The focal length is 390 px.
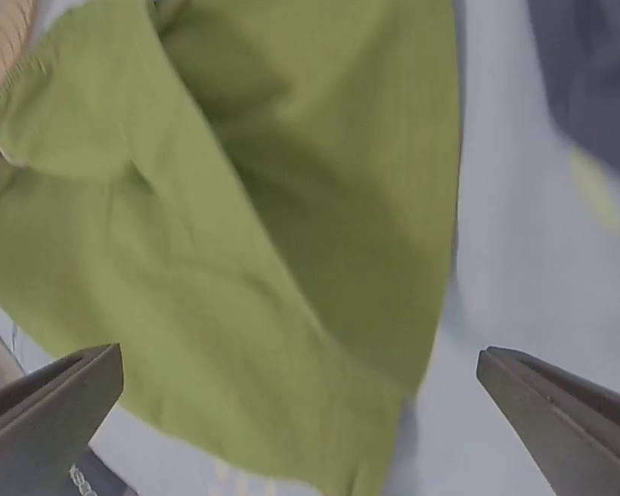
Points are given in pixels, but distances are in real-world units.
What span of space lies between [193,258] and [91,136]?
0.13 metres

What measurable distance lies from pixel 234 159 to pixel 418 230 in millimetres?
94

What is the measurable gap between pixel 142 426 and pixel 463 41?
29.0 cm

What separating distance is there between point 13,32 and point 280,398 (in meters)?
0.56

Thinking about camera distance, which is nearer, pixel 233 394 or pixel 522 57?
pixel 522 57

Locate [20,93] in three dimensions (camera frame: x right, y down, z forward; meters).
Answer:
(-0.290, -0.142, 0.310)

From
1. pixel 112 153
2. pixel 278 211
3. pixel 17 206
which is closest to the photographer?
pixel 278 211

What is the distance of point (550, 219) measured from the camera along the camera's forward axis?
0.426ft

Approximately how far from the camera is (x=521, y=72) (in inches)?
5.18

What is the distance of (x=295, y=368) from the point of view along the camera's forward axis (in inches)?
6.91

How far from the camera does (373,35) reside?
0.16m

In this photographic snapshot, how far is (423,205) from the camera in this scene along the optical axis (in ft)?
0.50

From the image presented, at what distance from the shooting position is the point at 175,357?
20.9 cm

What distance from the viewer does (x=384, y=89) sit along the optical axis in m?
0.16

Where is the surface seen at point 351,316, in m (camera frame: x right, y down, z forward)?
(0.017, 0.028, 0.164)

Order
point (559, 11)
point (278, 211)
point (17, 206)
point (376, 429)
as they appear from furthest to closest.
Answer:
point (17, 206)
point (278, 211)
point (376, 429)
point (559, 11)

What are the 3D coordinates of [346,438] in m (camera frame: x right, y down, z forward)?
(0.015, 0.080, 0.160)

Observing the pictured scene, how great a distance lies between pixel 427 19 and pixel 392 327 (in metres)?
0.13

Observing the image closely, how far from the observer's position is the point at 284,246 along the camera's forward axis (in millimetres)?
179

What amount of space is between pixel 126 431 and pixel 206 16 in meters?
0.29

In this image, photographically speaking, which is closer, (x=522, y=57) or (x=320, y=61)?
(x=522, y=57)

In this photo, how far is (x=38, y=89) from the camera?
0.987 ft

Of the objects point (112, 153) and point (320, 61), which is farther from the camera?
point (112, 153)
